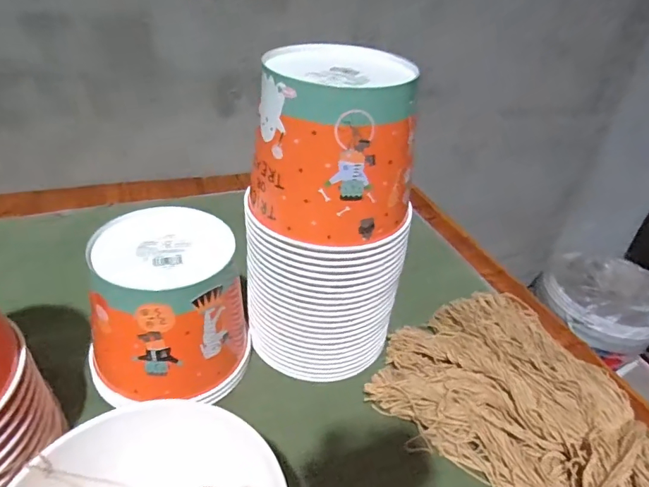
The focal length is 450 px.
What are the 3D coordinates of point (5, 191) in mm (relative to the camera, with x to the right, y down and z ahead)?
(-523, -85, 740)

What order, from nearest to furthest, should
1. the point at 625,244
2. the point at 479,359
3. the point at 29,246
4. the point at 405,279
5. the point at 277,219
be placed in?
1. the point at 277,219
2. the point at 479,359
3. the point at 29,246
4. the point at 405,279
5. the point at 625,244

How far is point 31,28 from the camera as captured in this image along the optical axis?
66.6 cm

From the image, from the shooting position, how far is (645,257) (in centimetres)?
157.1

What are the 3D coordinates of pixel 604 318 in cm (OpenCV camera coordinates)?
(70.0, 18.8, 112.8)

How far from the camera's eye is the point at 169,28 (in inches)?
28.55

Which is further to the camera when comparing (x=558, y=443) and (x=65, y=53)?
(x=65, y=53)

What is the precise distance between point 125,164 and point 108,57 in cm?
17.6

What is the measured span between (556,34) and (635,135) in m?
0.433

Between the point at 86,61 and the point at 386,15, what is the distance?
0.563 metres

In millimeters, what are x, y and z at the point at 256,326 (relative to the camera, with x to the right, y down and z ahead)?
(-78, 94, 515)

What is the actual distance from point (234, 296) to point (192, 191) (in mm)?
438

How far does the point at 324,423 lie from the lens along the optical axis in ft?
3.347

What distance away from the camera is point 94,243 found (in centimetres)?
42.1

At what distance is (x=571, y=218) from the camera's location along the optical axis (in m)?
1.290

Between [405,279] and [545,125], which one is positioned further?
[545,125]

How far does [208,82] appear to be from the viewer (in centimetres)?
78.2

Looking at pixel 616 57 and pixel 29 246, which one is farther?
pixel 616 57

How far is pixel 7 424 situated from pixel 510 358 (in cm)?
44.2

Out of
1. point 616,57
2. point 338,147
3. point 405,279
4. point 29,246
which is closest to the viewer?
point 338,147

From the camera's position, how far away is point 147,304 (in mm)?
382

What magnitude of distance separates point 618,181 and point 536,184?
0.268m

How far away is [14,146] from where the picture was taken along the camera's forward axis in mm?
726
